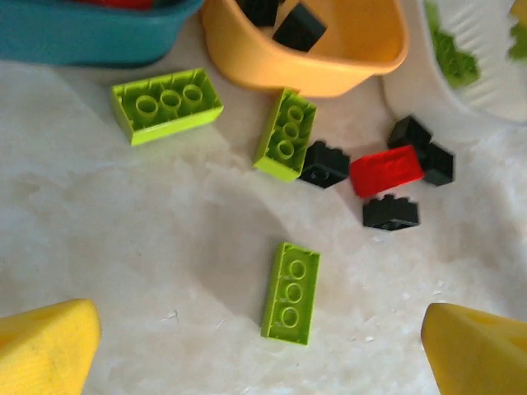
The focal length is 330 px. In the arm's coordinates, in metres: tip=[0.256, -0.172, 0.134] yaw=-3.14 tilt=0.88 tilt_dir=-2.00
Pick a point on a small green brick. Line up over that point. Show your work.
Small green brick: pixel (288, 313)
Spot straight below the gripper: (170, 312)
Gap right in the picture ≈ 0.076 m
Gap up in the picture ≈ 0.000 m
Picture right, in the arm's axes = (cos(yaw), sin(yaw)) = (cos(-3.14), sin(-3.14)) = (-1.000, -0.002)
Picture up, in the arm's axes = (-sin(yaw), cos(yaw)) = (0.002, -1.000)
Move = gap right × picture right + gap up × picture up = 0.076 × (-1.000, -0.002) + 0.000 × (0.002, -1.000) = (-0.076, 0.000) m
Goal = tip + move = (0.256, -0.172) + (-0.076, 0.000) = (0.180, -0.172) m
Distance to move = √((-0.076)² + 0.000²) = 0.076 m
Lined up already (within 0.02 m)? 0.076 ≥ 0.02, so no
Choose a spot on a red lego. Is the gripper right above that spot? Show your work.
Red lego: pixel (380, 172)
Spot straight below the gripper: (170, 312)
Gap right in the picture ≈ 0.156 m
Gap up in the picture ≈ 0.112 m
Picture right, in the arm's axes = (cos(yaw), sin(yaw)) = (cos(-3.14), sin(-3.14)) = (-1.000, -0.002)
Picture up, in the arm's axes = (-sin(yaw), cos(yaw)) = (0.002, -1.000)
Move = gap right × picture right + gap up × picture up = 0.156 × (-1.000, -0.002) + 0.112 × (0.002, -1.000) = (-0.156, -0.112) m
Goal = tip + move = (0.256, -0.172) + (-0.156, -0.112) = (0.100, -0.284) m
Distance to move = √((-0.156)² + (-0.112)²) = 0.192 m
Lined up (within 0.02 m)? 0.192 ≥ 0.02, so no
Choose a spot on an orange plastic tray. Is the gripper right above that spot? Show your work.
Orange plastic tray: pixel (363, 44)
Spot straight below the gripper: (170, 312)
Gap right in the picture ≈ 0.143 m
Gap up in the picture ≈ 0.231 m
Picture right, in the arm's axes = (cos(yaw), sin(yaw)) = (cos(-3.14), sin(-3.14)) = (-1.000, -0.002)
Picture up, in the arm's axes = (-sin(yaw), cos(yaw)) = (0.002, -1.000)
Move = gap right × picture right + gap up × picture up = 0.143 × (-1.000, -0.002) + 0.231 × (0.002, -1.000) = (-0.143, -0.231) m
Goal = tip + move = (0.256, -0.172) + (-0.143, -0.231) = (0.113, -0.403) m
Distance to move = √((-0.143)² + (-0.231)²) = 0.272 m
Lined up (within 0.02 m)? 0.272 ≥ 0.02, so no
